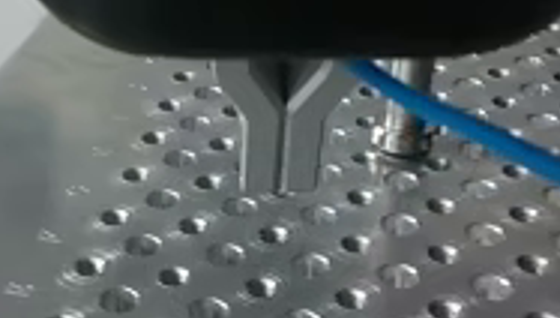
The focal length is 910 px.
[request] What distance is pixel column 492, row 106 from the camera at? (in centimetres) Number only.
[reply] 28.2
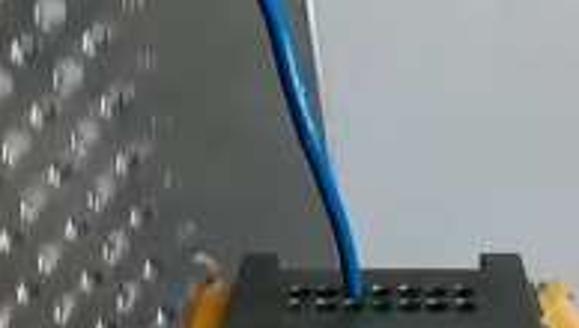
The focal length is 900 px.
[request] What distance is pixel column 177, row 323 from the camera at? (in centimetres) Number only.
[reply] 31.0
